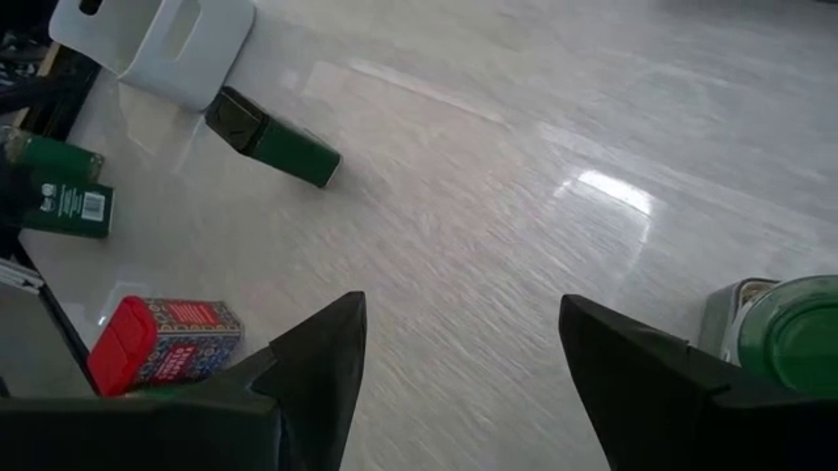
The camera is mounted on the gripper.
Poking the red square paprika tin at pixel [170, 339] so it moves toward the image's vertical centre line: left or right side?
left
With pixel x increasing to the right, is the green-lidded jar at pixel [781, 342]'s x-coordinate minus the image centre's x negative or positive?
positive
